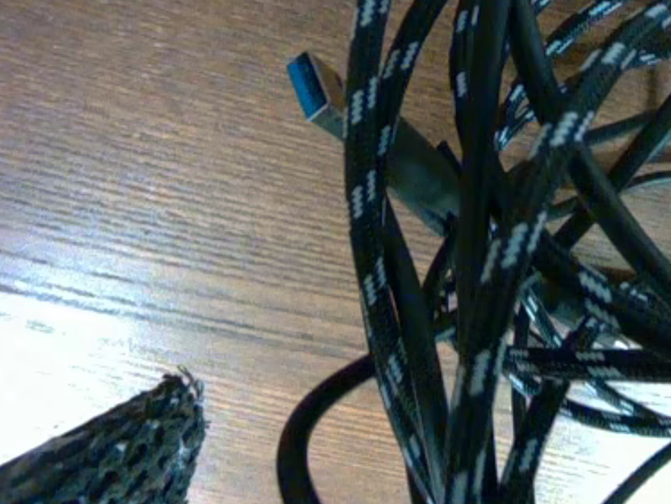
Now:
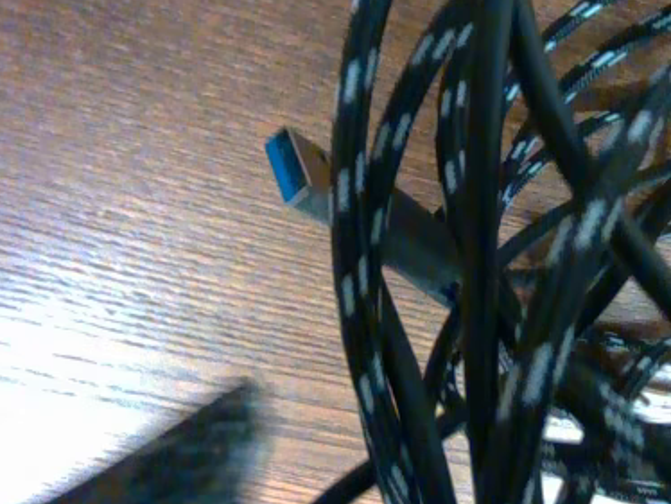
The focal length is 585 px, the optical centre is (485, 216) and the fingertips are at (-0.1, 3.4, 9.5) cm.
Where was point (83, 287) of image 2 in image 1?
[120, 208]
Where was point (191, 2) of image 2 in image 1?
out of view
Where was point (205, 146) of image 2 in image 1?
[234, 68]
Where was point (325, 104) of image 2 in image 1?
[347, 27]
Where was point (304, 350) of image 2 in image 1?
[328, 268]
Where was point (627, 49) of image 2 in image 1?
out of view
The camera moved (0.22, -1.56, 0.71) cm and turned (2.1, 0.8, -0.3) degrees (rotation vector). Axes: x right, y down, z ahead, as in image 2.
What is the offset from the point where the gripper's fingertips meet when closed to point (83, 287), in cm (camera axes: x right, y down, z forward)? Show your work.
Same point in image 1: (120, 208)
Lens distortion: small
With the camera's turn undone = (120, 208) rotated by (-2.1, -0.8, 0.3) degrees = (109, 228)
Shift in y = 228 - 287 = -59 px
Pixels from centre = 228 - 216 = 12 px
Depth = (focal length * move down - pixels from centre * move ahead) / shift = (585 * (-1.56) - 12 * 0.71) / (-59) = (-912.6 - 8.52) / (-59) = -921.12 / (-59) = 15.6 cm
Right of the camera: about -10.9 cm
Down from the camera: about 1.9 cm
From the fingertips = (right, down, depth) - fingertips = (-10.9, 1.9, 15.6) - (-0.1, 3.4, 9.5) = (-10.8, -1.5, 6.1) cm
Would closing now pinch that exact spot? no
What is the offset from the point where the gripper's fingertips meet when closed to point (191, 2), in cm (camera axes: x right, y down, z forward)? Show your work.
Same point in image 1: out of view, so can't triangulate
Depth by eye: about 13.3 cm
Right of the camera = (x - centre x) * depth / focal length = (191 - 485) * 13.3 / 585 = -6.7 cm
Down from the camera = (y - centre y) * depth / focal length = (2 - 216) * 13.3 / 585 = -4.9 cm
From the fingertips = (right, down, depth) - fingertips = (-6.7, -4.9, 13.3) - (-0.1, 3.4, 9.5) = (-6.6, -8.3, 3.8) cm
Would closing now pinch that exact spot? no
